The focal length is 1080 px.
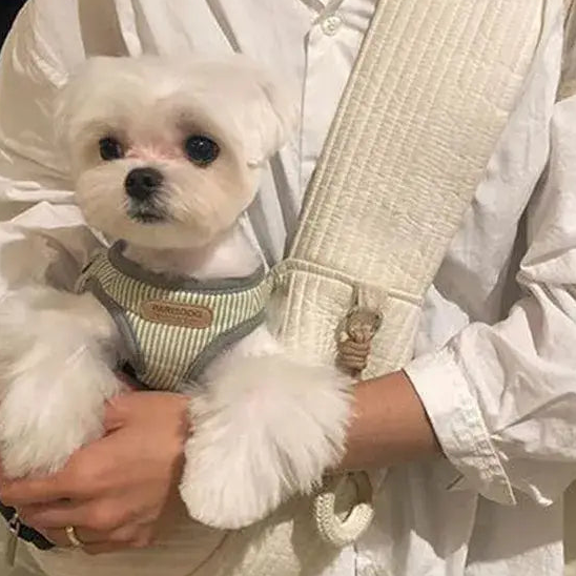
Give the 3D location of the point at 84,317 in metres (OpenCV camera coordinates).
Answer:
(-0.17, 0.03, 0.90)

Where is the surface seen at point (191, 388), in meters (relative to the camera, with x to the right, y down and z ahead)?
(-0.08, 0.08, 0.88)

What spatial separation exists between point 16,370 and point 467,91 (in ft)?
1.40

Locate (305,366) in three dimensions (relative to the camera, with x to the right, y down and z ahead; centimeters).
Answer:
(1, 6, 84)

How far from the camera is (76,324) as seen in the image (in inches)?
35.2

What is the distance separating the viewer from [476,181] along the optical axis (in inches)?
31.2

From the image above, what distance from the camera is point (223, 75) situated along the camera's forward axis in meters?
0.82

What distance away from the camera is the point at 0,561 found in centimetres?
193

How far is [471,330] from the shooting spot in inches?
31.7

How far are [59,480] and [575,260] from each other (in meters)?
0.41

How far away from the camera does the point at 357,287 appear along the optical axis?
2.70 ft

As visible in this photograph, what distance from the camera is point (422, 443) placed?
792mm

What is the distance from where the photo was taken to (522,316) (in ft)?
2.58

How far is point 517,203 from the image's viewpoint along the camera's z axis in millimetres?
807

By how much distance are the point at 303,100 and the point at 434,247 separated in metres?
0.16

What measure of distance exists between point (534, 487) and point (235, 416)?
0.23 metres

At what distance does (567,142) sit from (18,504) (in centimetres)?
50

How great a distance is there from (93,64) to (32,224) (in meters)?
0.16
